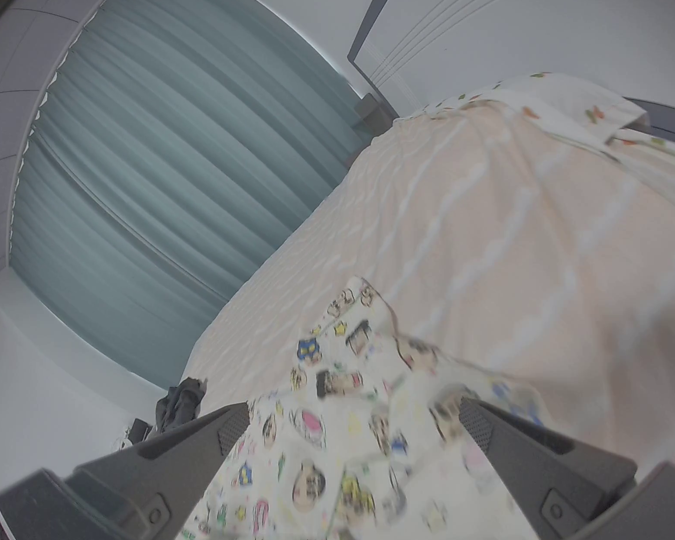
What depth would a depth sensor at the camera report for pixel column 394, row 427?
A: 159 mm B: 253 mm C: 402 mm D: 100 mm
A
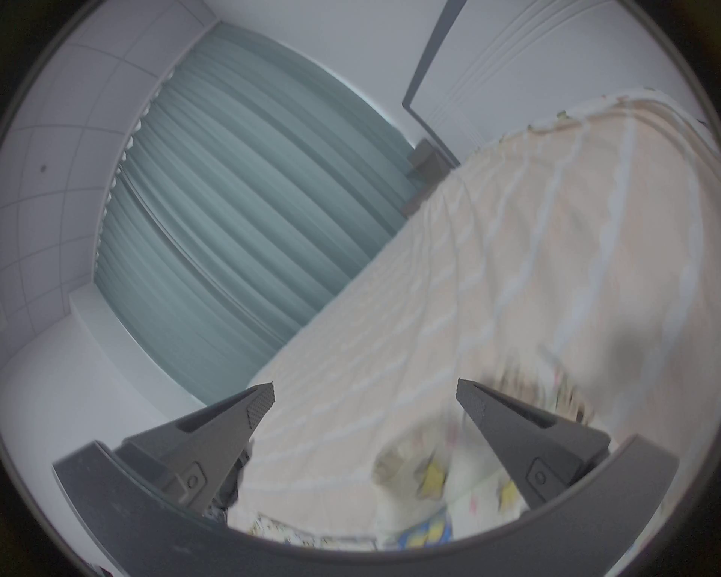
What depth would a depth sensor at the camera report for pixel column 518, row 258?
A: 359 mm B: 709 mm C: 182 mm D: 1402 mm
C
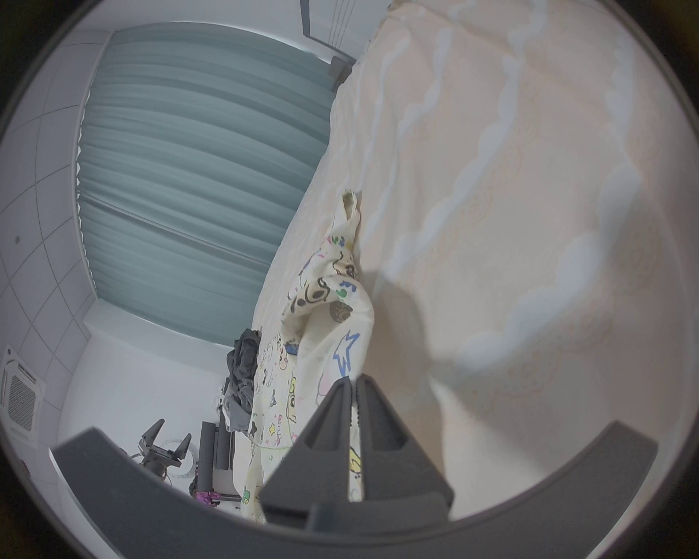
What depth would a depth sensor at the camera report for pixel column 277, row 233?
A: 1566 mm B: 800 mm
A
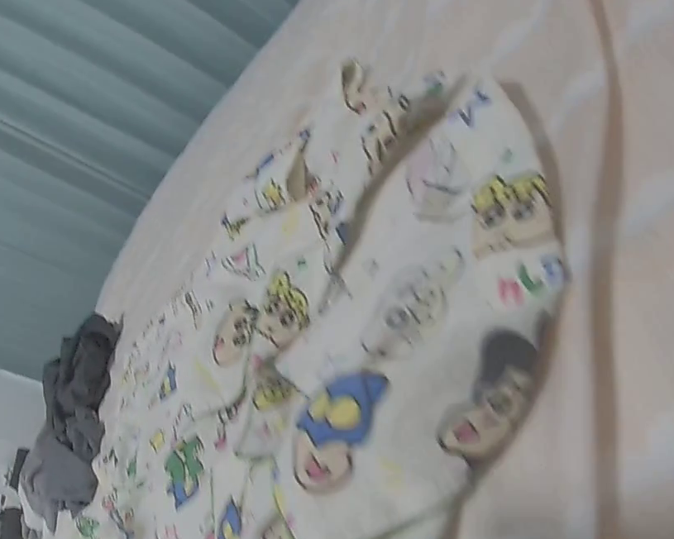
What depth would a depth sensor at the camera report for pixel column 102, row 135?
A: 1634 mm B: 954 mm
A
